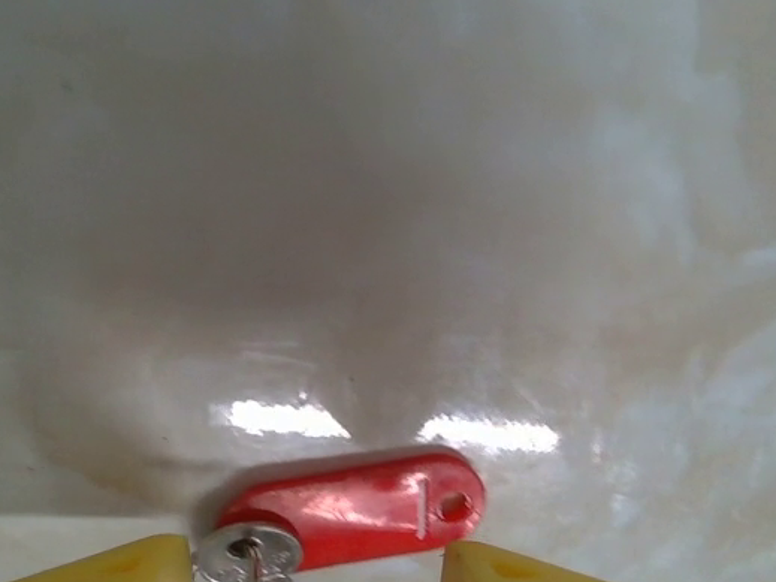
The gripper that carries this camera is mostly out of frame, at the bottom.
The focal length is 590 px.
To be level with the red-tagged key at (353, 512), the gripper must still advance 0.011 m.
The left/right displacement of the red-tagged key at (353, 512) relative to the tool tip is 0.006 m right.
